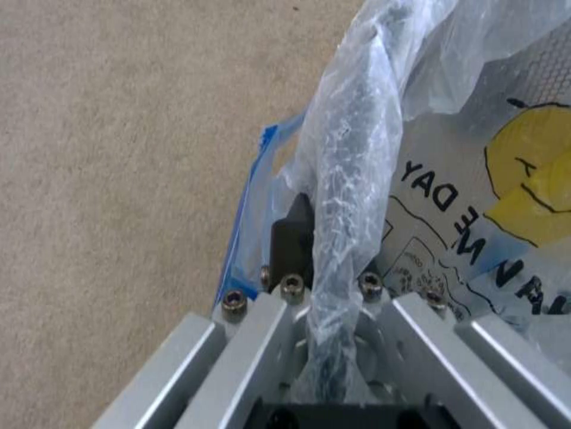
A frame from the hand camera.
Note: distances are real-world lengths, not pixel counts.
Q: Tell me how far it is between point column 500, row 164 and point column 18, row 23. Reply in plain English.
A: About 67.8 centimetres apart.
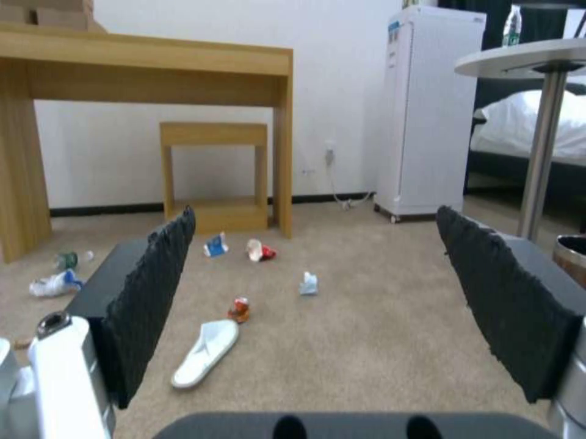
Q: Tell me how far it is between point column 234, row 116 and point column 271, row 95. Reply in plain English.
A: About 38.0 centimetres apart.
